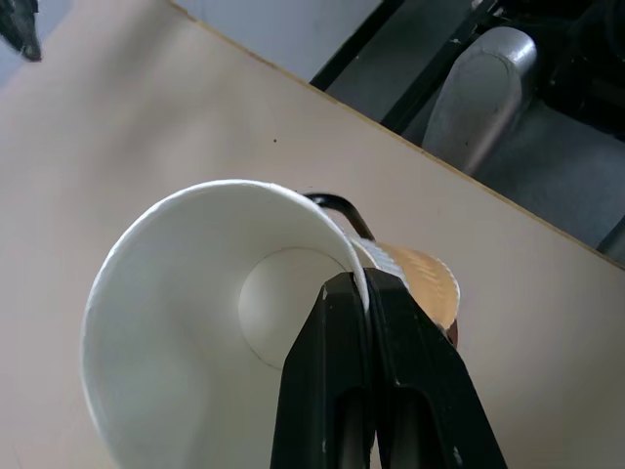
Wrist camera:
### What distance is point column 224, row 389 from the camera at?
Its depth is about 126 mm.

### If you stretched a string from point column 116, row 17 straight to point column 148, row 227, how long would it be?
I get 402 mm.

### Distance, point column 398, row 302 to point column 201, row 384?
76 mm or so.

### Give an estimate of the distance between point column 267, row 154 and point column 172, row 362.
They're about 208 mm apart.

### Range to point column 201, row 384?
Close to 119 mm.

